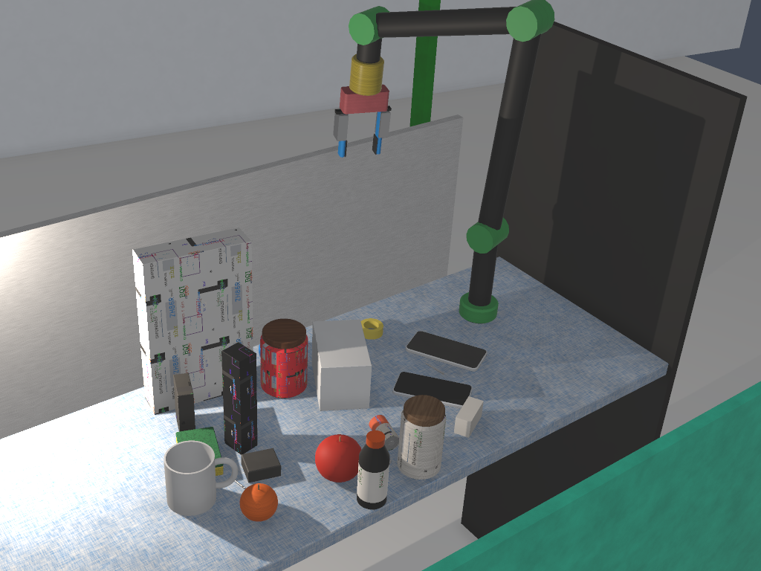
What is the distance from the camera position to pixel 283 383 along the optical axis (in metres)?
1.88

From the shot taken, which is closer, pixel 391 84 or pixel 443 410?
pixel 443 410

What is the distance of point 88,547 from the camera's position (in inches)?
61.99

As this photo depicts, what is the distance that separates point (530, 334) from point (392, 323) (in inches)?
11.39

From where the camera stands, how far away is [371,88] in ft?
6.80

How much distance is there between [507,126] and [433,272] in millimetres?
721

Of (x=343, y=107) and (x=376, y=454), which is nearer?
(x=376, y=454)

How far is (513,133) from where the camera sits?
1936 mm

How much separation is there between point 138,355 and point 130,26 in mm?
2935

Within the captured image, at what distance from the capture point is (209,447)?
1652 millimetres

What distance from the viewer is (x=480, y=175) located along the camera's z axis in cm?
479.8

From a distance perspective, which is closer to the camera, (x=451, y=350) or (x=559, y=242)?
(x=451, y=350)

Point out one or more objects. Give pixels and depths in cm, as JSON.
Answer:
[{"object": "mug", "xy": [193, 485], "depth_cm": 161.1}, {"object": "box", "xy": [184, 402], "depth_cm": 175.9}]

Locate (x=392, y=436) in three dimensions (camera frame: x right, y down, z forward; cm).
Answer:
(2.0, 26.3, 178.6)

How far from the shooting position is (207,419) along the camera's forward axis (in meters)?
1.85

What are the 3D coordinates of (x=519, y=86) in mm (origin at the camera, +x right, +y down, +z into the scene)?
(256, -366, 1881)

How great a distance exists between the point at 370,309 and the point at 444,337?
186 millimetres

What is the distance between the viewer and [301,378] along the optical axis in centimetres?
189.9
